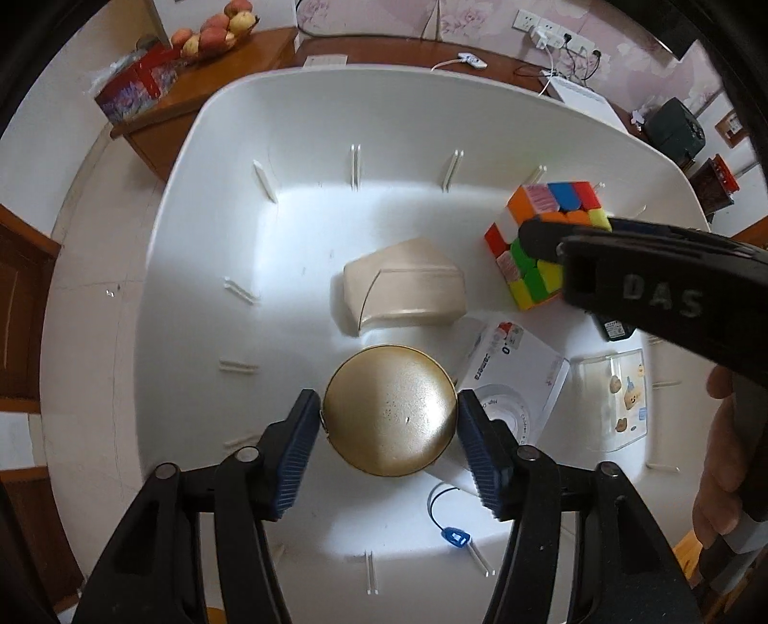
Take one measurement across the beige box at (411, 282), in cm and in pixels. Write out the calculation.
Actual span: about 5.8 cm
Endpoints: (342, 290), (463, 277)
Span in the image = sqrt((463 - 342)^2 + (290 - 277)^2) = 122 px
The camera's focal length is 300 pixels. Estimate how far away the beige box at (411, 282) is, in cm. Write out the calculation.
Depth = focal length * actual span / span in the image = 300 * 5.8 / 122 = 14.3 cm
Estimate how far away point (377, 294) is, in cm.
13.2
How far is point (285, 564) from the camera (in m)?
0.110
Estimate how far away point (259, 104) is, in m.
0.099
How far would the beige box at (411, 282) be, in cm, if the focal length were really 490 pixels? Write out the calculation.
Depth = focal length * actual span / span in the image = 490 * 5.8 / 122 = 23.3 cm
